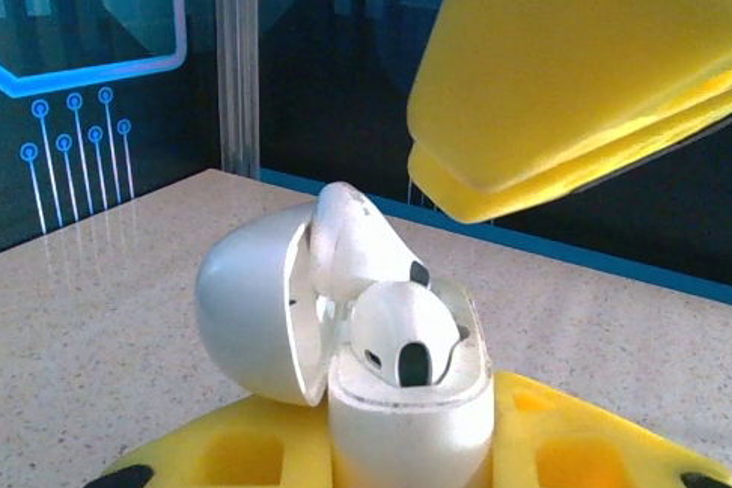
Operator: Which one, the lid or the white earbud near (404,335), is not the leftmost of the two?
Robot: the white earbud
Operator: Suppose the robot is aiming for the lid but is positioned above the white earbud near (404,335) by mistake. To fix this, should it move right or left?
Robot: left
